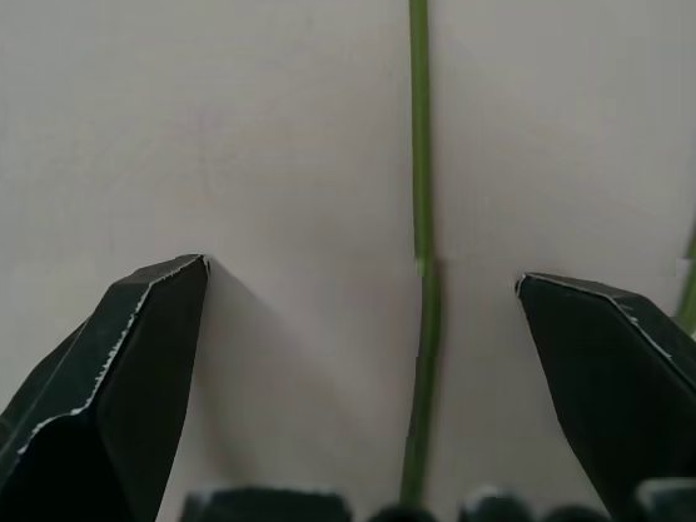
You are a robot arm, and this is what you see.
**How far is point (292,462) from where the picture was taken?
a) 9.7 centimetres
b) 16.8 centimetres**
a

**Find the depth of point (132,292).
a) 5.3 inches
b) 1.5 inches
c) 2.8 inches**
c

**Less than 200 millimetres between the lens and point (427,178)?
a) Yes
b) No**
a

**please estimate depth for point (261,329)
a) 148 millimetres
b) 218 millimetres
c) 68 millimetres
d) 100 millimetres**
d

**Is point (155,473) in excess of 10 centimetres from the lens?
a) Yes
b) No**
b

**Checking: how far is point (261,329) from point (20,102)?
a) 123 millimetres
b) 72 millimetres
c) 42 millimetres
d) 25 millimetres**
b

